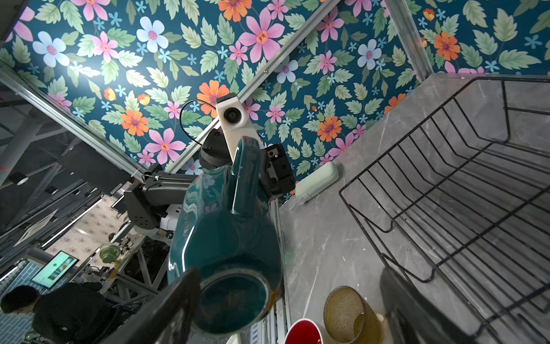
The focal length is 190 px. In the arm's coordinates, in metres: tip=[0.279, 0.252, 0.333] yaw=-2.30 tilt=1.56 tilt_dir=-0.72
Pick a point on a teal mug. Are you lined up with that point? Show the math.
Teal mug: pixel (226, 241)
Where the gripper would land if it went straight down: below the image
Error right in the image: about -0.025 m
Error up in the image: about 0.019 m
Image right, in the arm's axes = (cos(yaw), sin(yaw)) = (cos(-2.30), sin(-2.30)) = (-0.666, -0.746)
Image up, in the arm's axes = (-sin(yaw), cos(yaw)) = (0.746, -0.666)
Move = error right * image right + error up * image up = -0.025 * (-0.666, -0.746) + 0.019 * (0.746, -0.666) = (0.031, 0.006) m
Goal = tip + move = (0.279, 0.252) + (0.031, 0.006) = (0.310, 0.258) m
Distance to move = sqrt(0.031^2 + 0.006^2) = 0.032 m
Lined up (within 0.02 m)? 0.032 >= 0.02, so no
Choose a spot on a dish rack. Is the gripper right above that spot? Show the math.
Dish rack: pixel (457, 187)
Where the gripper would land if it went straight down: below the image
Error right in the image: about 0.188 m
Error up in the image: about 0.252 m
Image right, in the arm's axes = (cos(yaw), sin(yaw)) = (cos(-2.30), sin(-2.30)) = (-0.666, -0.746)
Image up, in the arm's axes = (-sin(yaw), cos(yaw)) = (0.746, -0.666)
Move = error right * image right + error up * image up = 0.188 * (-0.666, -0.746) + 0.252 * (0.746, -0.666) = (0.063, -0.308) m
Goal = tip + move = (0.279, 0.252) + (0.063, -0.308) = (0.342, -0.056) m
Distance to move = sqrt(0.063^2 + (-0.308)^2) = 0.314 m
Lined up (within 0.02 m)? 0.314 >= 0.02, so no
